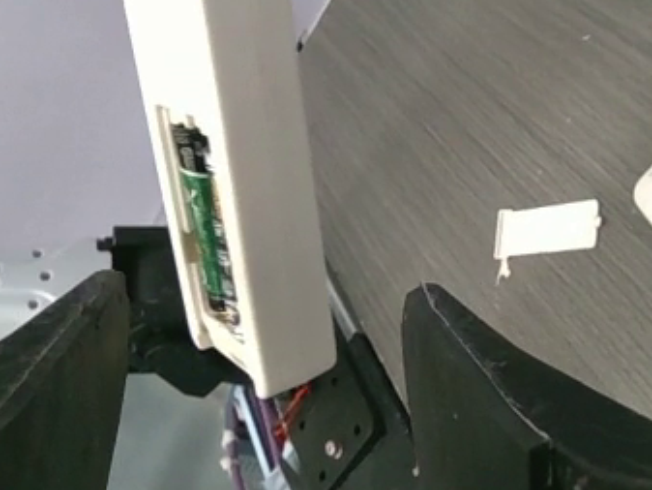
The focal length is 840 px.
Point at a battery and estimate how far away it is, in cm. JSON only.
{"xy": [188, 138], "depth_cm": 16.4}
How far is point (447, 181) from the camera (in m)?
0.494
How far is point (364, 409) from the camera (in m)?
0.481
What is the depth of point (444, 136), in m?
0.508
